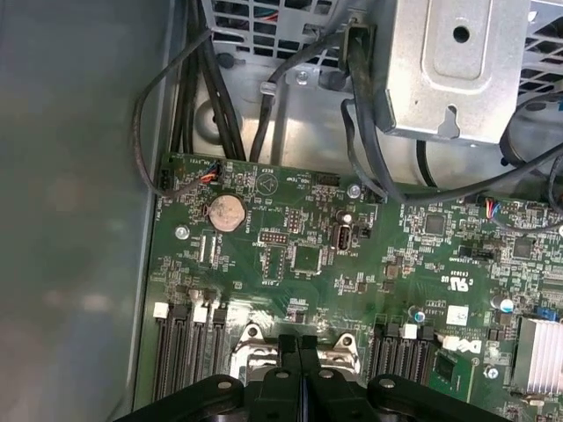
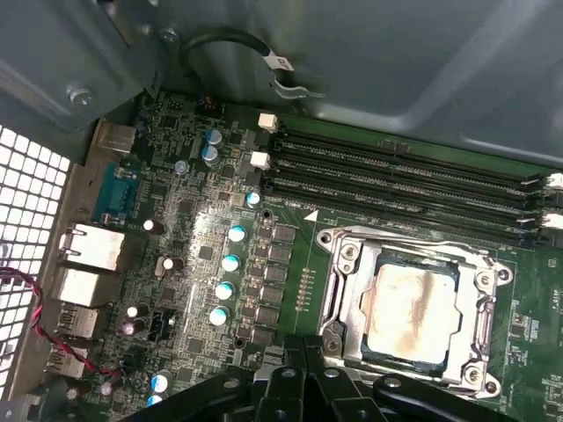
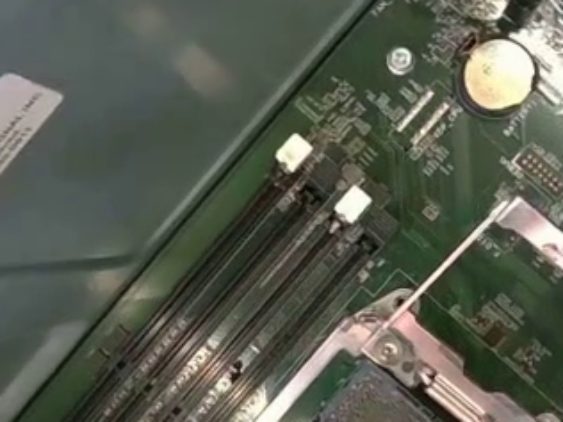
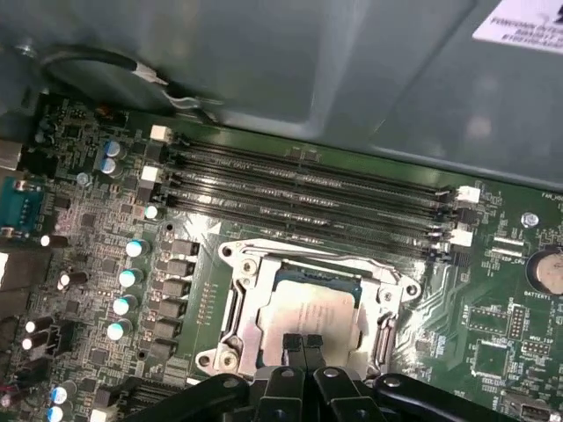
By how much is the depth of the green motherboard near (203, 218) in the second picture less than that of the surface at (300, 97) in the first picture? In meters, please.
0.031 m.
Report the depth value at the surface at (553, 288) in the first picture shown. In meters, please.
0.214 m.
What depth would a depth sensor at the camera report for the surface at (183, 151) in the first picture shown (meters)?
0.208 m.
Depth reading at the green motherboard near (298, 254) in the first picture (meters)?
0.202 m.
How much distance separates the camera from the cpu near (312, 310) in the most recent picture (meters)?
0.167 m.
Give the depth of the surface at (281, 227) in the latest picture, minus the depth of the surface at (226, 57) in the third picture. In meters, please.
0.026 m.
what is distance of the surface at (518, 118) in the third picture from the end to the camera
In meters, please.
0.152 m.
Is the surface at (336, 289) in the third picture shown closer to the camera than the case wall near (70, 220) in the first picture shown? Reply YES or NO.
NO.
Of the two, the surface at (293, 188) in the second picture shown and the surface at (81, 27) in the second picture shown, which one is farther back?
The surface at (293, 188) in the second picture shown.
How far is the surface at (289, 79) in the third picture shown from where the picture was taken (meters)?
0.201 m.
